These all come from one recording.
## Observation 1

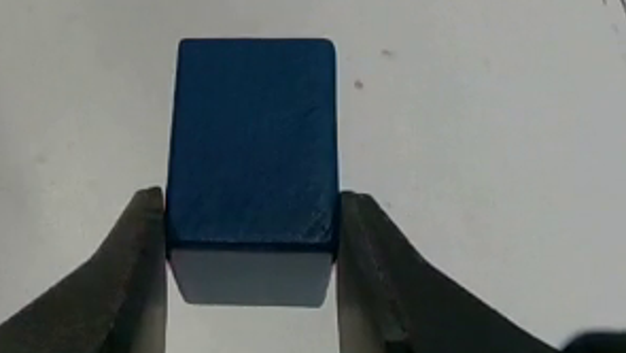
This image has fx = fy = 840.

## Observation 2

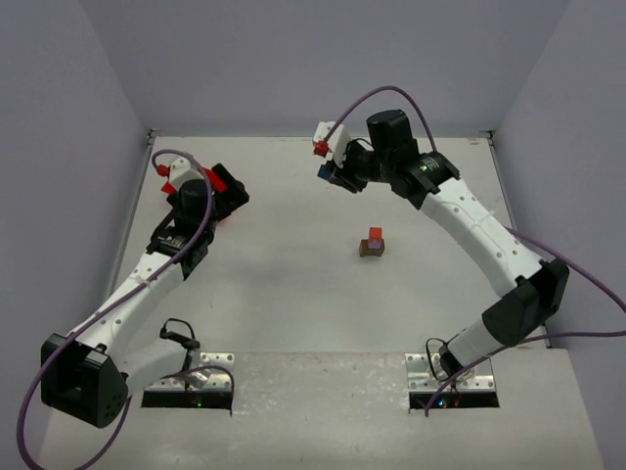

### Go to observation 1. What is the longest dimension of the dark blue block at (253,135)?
4.7 centimetres

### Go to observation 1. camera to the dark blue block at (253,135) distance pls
13.7 centimetres

